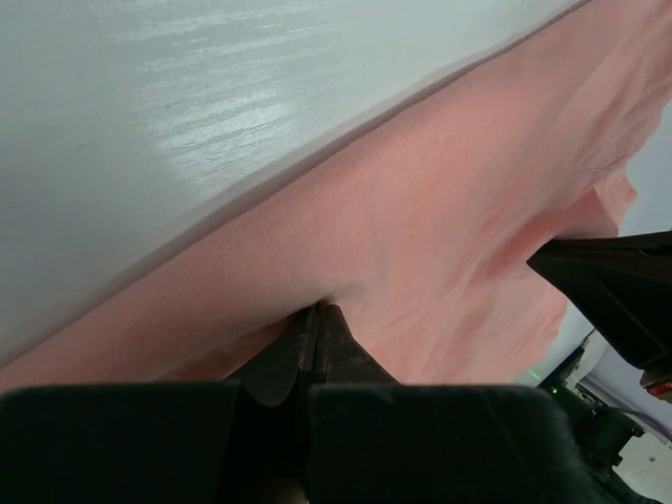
How far from the spot at (321, 47) is the spot at (87, 260), in inches? Answer in JSON. -> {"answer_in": 3}
Range to the spot at (596, 273), in inches? Answer in JSON. -> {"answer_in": 8}
How far from the spot at (638, 479) is the spot at (350, 221), in inches? Answer in JSON. -> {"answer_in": 22}
Can you tell how far the spot at (350, 221) is from the camera, in inches? Answer in JSON. -> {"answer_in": 5}
How far is the spot at (326, 248) from the spot at (596, 273), in inches? Answer in JSON. -> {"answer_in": 6}
